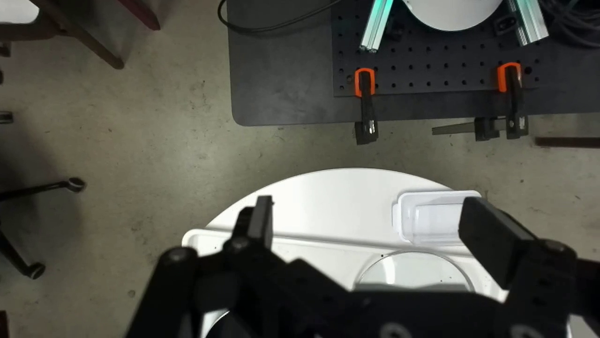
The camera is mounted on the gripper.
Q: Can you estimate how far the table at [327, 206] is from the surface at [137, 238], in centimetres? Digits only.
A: 120.3
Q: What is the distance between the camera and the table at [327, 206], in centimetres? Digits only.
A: 71.8
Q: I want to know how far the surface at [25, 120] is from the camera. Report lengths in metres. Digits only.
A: 1.554
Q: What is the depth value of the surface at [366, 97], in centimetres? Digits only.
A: 52.1
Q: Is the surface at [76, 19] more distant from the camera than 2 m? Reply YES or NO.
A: NO.
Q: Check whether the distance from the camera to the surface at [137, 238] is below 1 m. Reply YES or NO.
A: NO.
